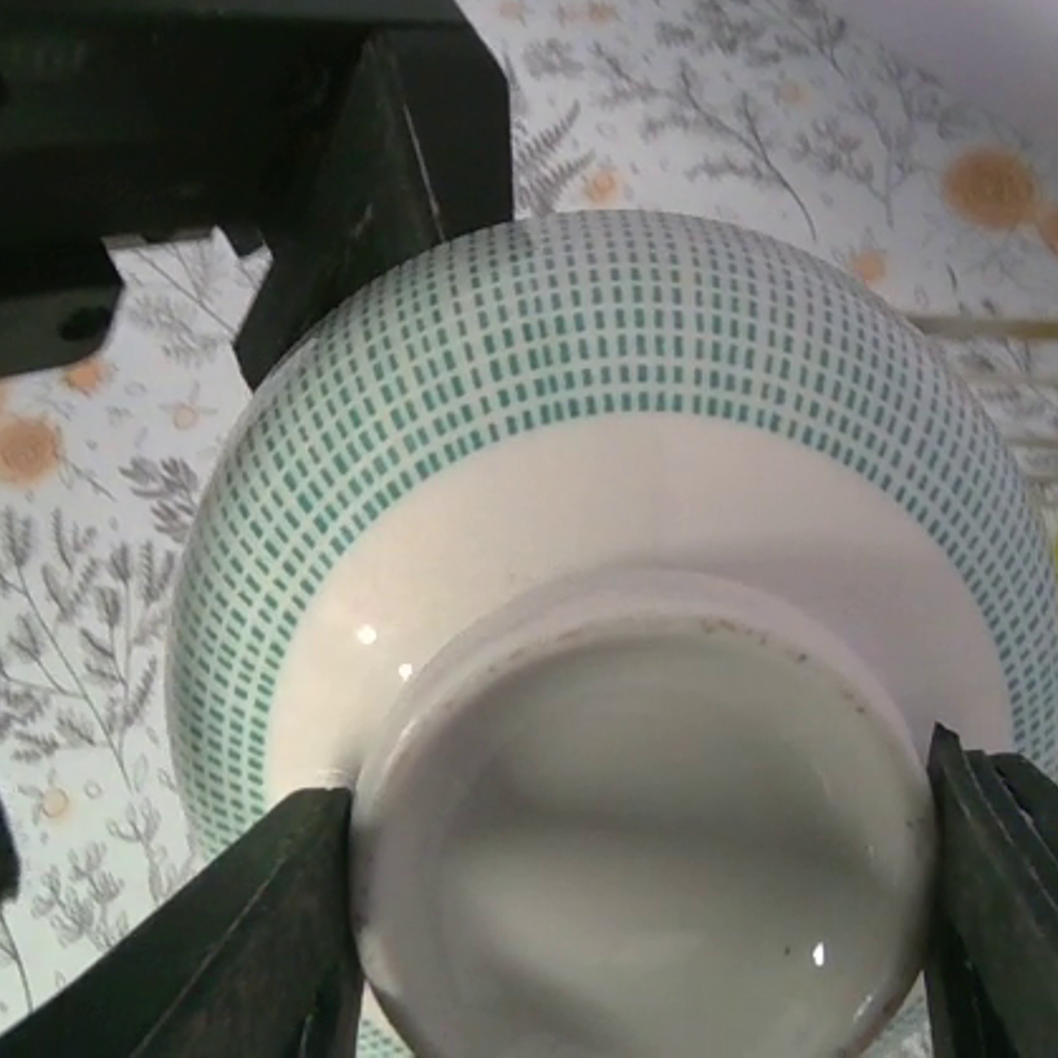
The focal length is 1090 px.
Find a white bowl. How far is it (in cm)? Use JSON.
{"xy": [612, 395], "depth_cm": 9.9}
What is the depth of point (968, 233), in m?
0.447
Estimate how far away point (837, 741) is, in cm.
8.5
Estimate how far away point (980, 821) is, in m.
0.080
